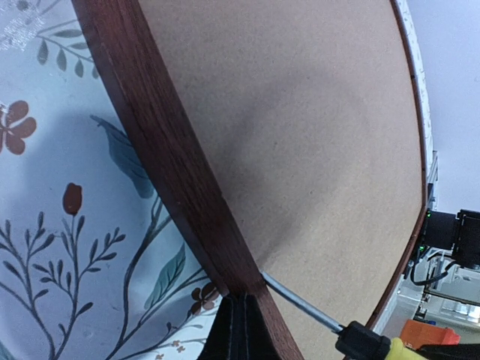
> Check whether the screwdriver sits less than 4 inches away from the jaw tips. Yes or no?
yes
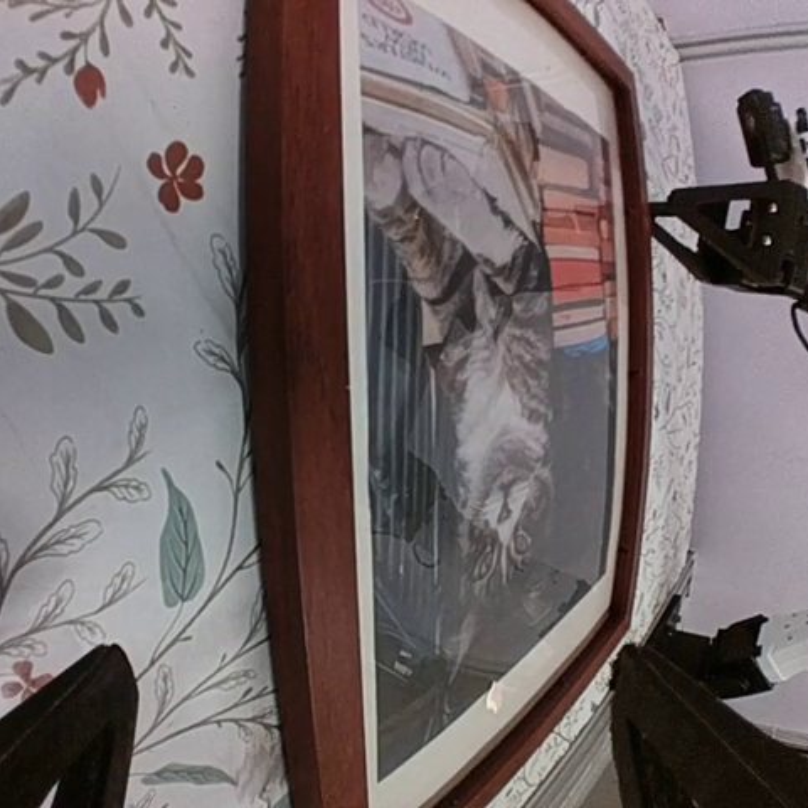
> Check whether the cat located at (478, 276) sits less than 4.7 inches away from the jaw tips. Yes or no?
no
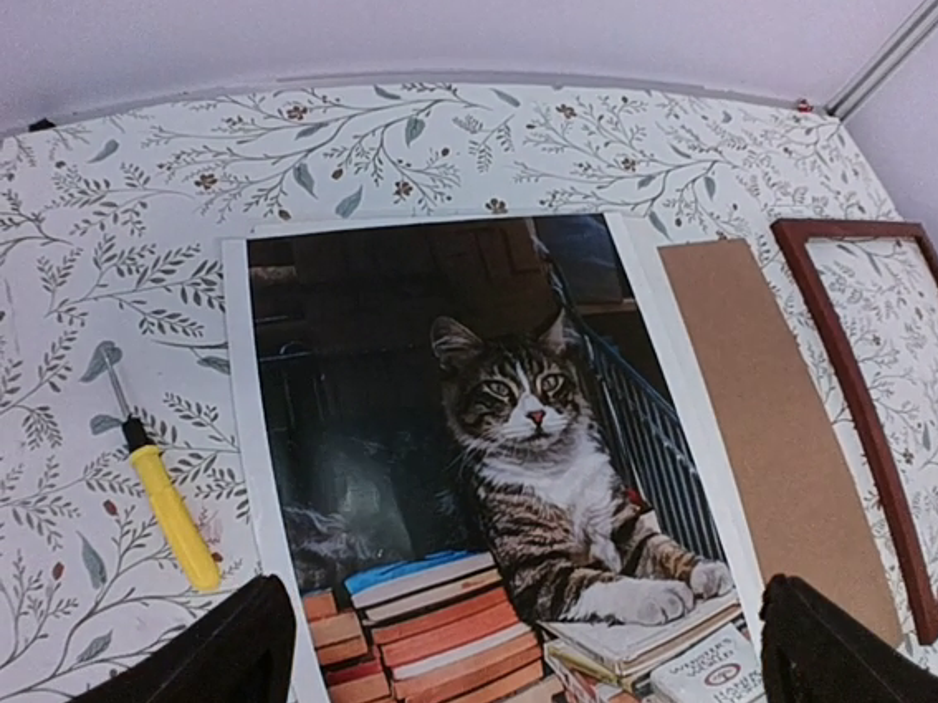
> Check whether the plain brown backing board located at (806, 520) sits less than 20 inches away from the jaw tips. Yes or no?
yes
